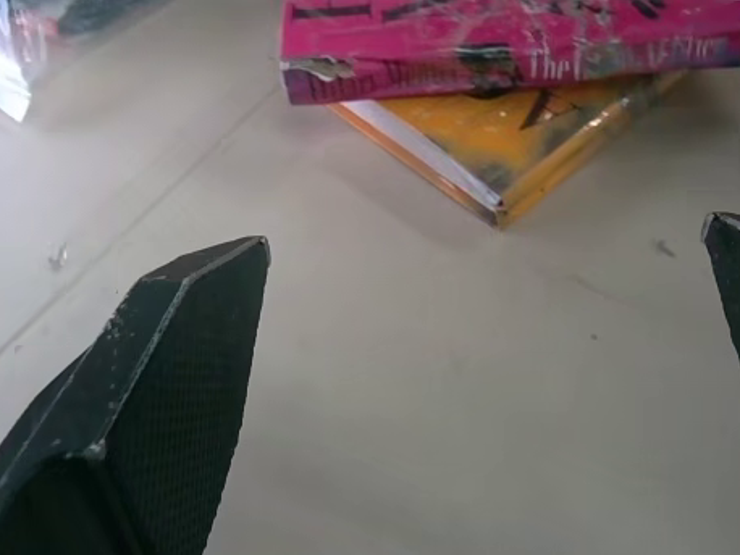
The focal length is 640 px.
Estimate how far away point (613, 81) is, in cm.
25.7
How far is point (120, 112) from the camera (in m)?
0.29
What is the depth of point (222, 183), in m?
0.26
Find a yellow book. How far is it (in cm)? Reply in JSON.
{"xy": [517, 146], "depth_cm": 23.8}
